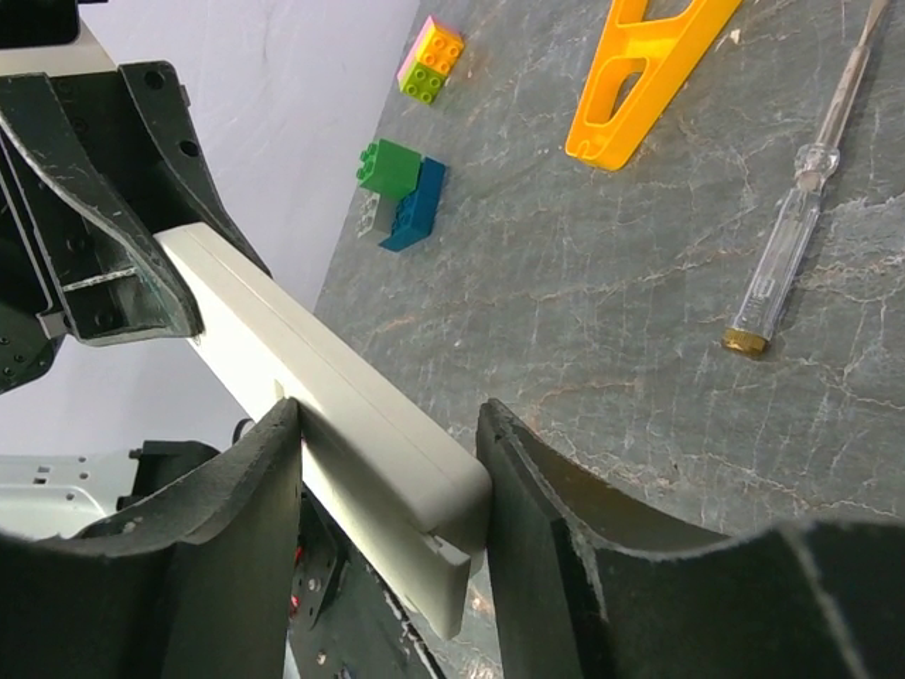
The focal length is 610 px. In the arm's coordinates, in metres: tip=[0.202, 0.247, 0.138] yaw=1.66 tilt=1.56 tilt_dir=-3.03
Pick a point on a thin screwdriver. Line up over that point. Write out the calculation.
Thin screwdriver: pixel (754, 321)
Going straight down, the gripper lands at: (393, 410)
Offset right in the image ~ 0.033 m
Offset up in the image ~ 0.054 m
Image right, in the arm's axes = (cos(yaw), sin(yaw)) = (cos(1.66), sin(1.66)) = (-0.089, 0.996)
Image up, in the arm's axes = (-sin(yaw), cos(yaw)) = (-0.996, -0.089)
Move = offset right * image right + offset up * image up = 0.033 * (-0.089, 0.996) + 0.054 * (-0.996, -0.089) = (-0.057, 0.028) m
Target = tip + move = (0.202, 0.247) + (-0.057, 0.028) = (0.145, 0.275) m
Distance to move = sqrt((-0.057)**2 + 0.028**2) = 0.064 m
Lined up to begin with (within 0.02 m)? 0.064 >= 0.02, so no
